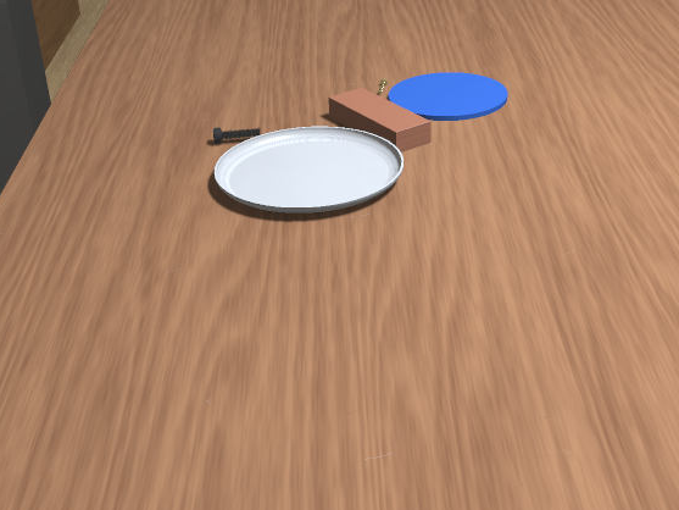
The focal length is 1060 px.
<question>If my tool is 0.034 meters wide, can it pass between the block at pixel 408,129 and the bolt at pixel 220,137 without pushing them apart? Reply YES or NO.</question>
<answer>YES</answer>
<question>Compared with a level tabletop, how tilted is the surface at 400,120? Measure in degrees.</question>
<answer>0</answer>
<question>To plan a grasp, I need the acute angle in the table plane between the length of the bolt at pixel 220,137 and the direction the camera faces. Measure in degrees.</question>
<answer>86</answer>
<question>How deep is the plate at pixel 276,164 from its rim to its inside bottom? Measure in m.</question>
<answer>0.008</answer>
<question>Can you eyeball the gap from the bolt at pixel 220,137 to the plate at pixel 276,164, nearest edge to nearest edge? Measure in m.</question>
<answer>0.011</answer>
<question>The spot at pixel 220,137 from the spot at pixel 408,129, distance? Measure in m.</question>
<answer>0.145</answer>
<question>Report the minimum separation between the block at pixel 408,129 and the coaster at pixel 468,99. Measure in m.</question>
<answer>0.017</answer>
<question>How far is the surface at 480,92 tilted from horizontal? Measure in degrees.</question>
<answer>0</answer>
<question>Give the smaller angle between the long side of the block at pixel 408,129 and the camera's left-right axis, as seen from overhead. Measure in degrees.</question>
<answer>56</answer>
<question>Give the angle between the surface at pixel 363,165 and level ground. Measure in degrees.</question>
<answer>0</answer>
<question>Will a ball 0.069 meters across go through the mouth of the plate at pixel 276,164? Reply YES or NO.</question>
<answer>YES</answer>
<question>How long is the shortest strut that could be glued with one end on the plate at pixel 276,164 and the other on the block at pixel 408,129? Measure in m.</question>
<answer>0.005</answer>
